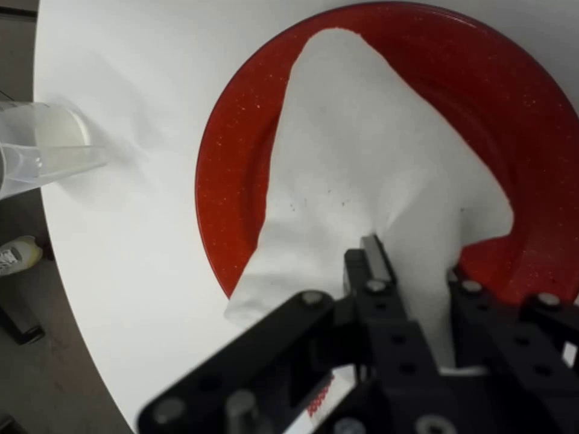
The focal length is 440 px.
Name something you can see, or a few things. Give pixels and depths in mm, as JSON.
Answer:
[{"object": "red-striped white dish towel", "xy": [344, 144], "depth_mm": 179}, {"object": "red plate", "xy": [537, 139], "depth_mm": 245}]

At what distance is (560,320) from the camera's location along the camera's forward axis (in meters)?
0.110

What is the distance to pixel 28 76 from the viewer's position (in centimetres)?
151.7

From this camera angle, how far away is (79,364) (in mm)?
1832

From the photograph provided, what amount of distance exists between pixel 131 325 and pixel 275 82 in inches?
12.06

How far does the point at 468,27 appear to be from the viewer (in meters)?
0.237

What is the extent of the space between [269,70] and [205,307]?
23.0 centimetres

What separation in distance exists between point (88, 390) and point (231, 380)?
6.790 feet

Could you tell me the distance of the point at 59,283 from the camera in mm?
1699

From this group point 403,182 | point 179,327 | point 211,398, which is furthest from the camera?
point 179,327

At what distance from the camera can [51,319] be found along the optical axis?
1.801 meters

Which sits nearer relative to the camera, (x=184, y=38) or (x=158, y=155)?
(x=184, y=38)

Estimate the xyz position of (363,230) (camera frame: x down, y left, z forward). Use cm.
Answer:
(0.5, -2.9, 17.2)

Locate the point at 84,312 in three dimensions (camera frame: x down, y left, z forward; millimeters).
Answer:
(103, 220, 490)

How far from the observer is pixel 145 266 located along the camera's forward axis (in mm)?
432

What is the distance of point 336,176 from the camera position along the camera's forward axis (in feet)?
0.596

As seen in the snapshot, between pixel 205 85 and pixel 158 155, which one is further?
pixel 158 155

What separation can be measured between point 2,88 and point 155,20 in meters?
1.547
